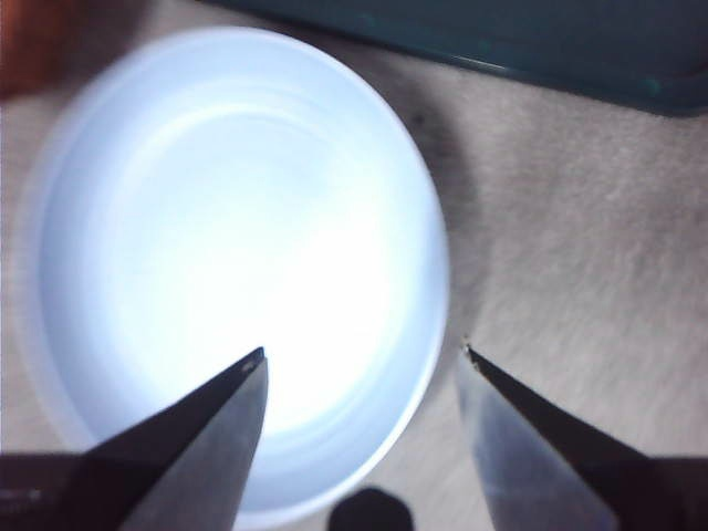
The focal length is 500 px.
Input: Depth estimate for the spot at (310, 500), please.
Options: 9.7 cm | 20.8 cm
Output: 20.8 cm
Input: Depth estimate for the spot at (376, 309), please.
Options: 10.7 cm | 20.7 cm | 39.7 cm
Output: 20.7 cm
Input: Depth estimate for the spot at (637, 425), please.
Options: 8.6 cm | 37.0 cm | 4.1 cm | 17.8 cm
Output: 17.8 cm
Input: Depth estimate for the spot at (393, 96), please.
Options: 47.8 cm | 20.3 cm | 31.2 cm
Output: 20.3 cm
